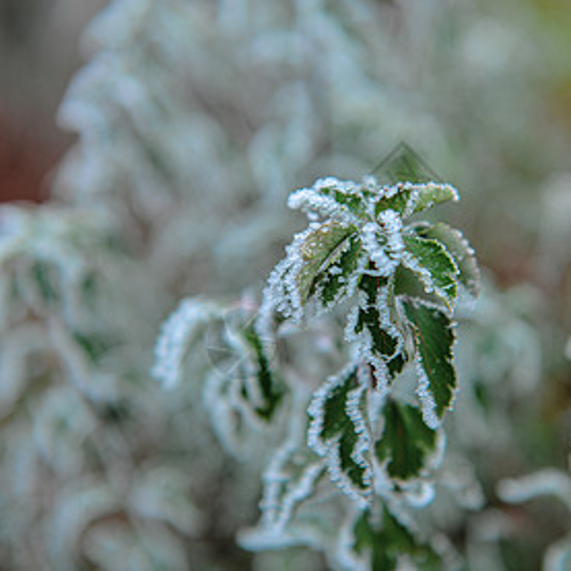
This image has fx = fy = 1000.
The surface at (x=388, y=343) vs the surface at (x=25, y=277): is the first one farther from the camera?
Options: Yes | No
No
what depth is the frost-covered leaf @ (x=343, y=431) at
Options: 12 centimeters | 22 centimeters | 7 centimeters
22 centimeters
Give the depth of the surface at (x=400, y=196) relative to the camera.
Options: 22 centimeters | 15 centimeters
22 centimeters
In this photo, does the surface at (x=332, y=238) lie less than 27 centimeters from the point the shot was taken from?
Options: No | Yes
Yes
